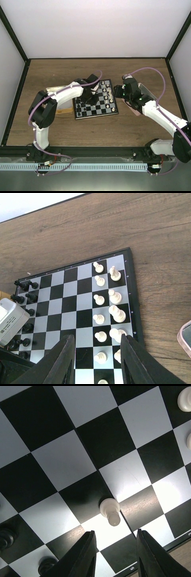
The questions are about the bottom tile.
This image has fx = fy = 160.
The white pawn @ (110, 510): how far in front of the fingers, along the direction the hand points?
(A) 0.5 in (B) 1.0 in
(B) 1.0 in
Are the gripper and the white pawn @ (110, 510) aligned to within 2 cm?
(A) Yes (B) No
(A) Yes
